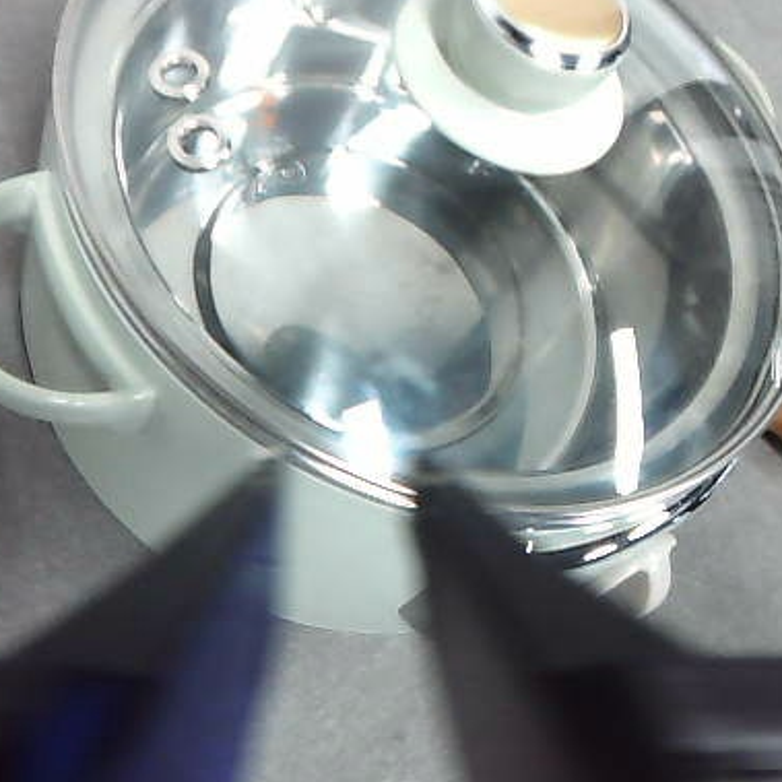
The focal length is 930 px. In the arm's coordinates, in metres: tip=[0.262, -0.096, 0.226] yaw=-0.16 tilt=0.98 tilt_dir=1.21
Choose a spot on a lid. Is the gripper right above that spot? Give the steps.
Lid: at (436, 190)
Spot straight below the gripper: (167, 738)
Gap right in the image: about 0.087 m
Gap up in the image: about 0.212 m
Image right, in the arm's axes = (cos(yaw), sin(yaw)) = (cos(-0.16), sin(-0.16)) = (0.987, -0.159)
Image up, in the arm's axes = (-sin(yaw), cos(yaw)) = (0.159, 0.987)
Move = gap right * image right + gap up * image up = 0.087 * (0.987, -0.159) + 0.212 * (0.159, 0.987) = (0.120, 0.195) m
New position = tip + move = (0.262, -0.096) + (0.120, 0.195) = (0.382, 0.099) m
Length of the move = sqrt(0.120^2 + 0.195^2) = 0.229 m
Lined up (within 0.02 m)? 0.229 >= 0.02, so no
